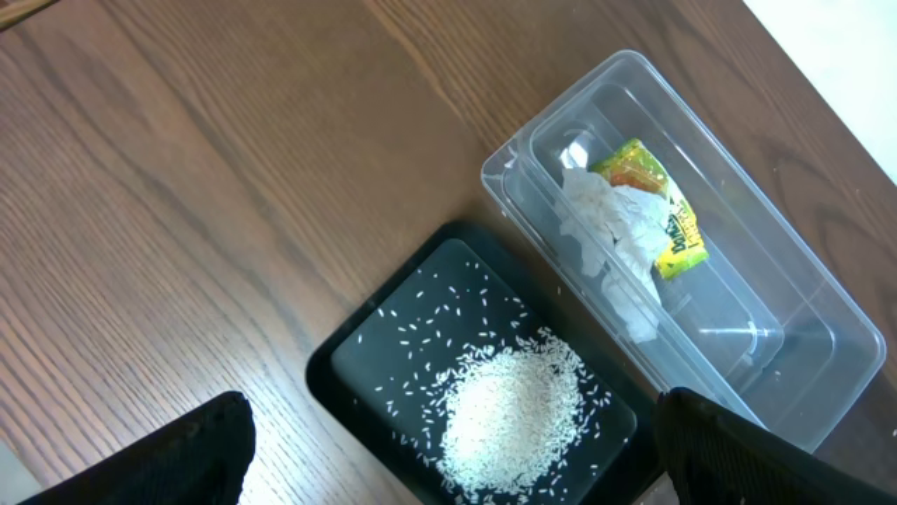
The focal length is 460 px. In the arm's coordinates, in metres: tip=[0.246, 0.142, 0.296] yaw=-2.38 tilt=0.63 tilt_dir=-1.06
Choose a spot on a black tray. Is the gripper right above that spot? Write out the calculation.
Black tray: pixel (463, 261)
Spot straight below the gripper: (386, 344)
Error right in the image ≈ 0.066 m
Error up in the image ≈ 0.074 m
Image right, in the arm's axes = (cos(yaw), sin(yaw)) = (cos(-2.38), sin(-2.38)) = (-0.724, -0.690)
Image up, in the arm's axes = (-sin(yaw), cos(yaw)) = (0.690, -0.724)
Move = error right × image right + error up × image up = 0.066 × (-0.724, -0.690) + 0.074 × (0.690, -0.724) = (0.003, -0.099) m
New position = tip + move = (0.246, 0.142) + (0.003, -0.099) = (0.249, 0.043) m
Distance to move = √(0.003² + (-0.099)²) = 0.099 m
Lined up (within 0.02 m)? 0.099 ≥ 0.02, so no
